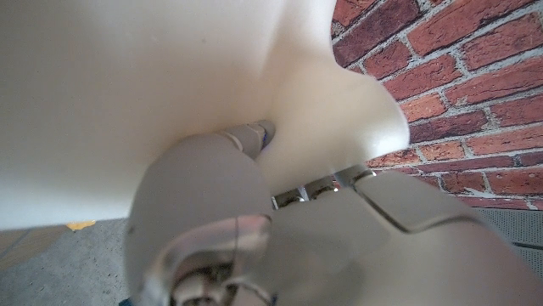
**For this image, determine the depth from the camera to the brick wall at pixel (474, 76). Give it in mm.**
346 mm.

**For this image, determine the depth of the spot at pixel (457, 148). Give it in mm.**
464 mm.

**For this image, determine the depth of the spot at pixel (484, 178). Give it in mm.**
487 mm.

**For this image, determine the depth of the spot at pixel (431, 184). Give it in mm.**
595 mm.

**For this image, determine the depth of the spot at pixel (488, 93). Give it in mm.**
355 mm.

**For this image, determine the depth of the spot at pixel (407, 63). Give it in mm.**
389 mm.

